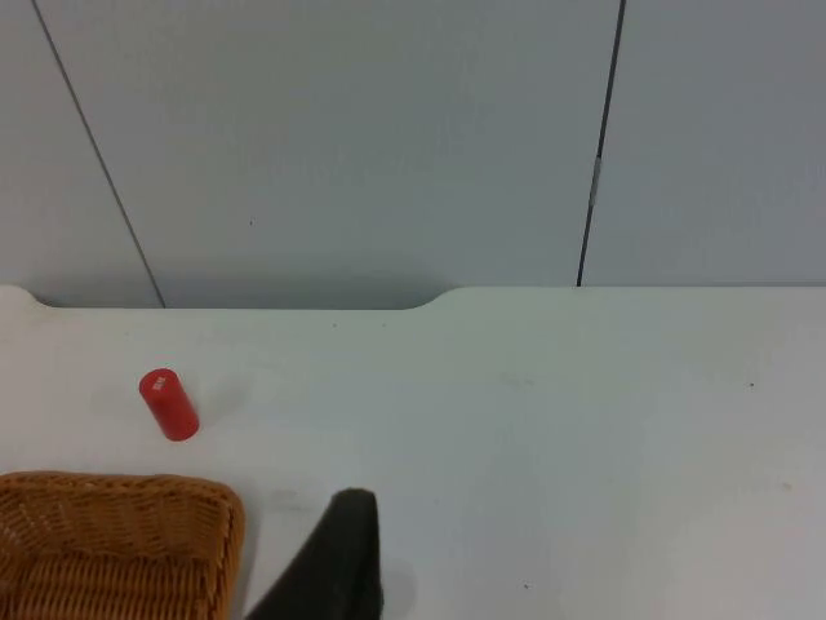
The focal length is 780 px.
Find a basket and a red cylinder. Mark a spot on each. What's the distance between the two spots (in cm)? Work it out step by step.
Basket: at (96, 548), depth ~ 55.4 cm
Red cylinder: at (161, 390), depth ~ 57.8 cm
Offset in the image plane ~ 11.5 cm
Depth offset = 57.8 - 55.4 = 2.4 cm
Straight-line distance = sqrt(offset in the image plane**2 + depth offset**2) = sqrt(11.5**2 + 2.4**2) = 11.7 cm
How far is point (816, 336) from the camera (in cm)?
66.1
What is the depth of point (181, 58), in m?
0.557
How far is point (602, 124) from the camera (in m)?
0.581
